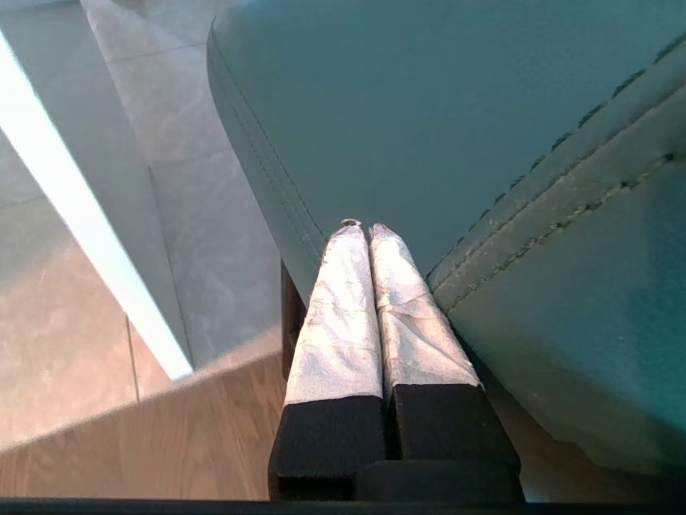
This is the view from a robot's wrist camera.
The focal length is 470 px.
depth to pixel (194, 112) (cm):
132.3
pixel (143, 355) camera distance (cm):
82.3
range to pixel (165, 70) (cm):
148.3
less depth (pixel (120, 436) vs pixel (2, 339)):
pixel (120, 436)
pixel (94, 463) depth value (cm):
70.1
measured depth of pixel (40, 373) (cm):
79.9
est. distance pixel (2, 339) to pixel (194, 112) (cm):
77.7
pixel (94, 463) distance from pixel (120, 436) (cm):
5.1
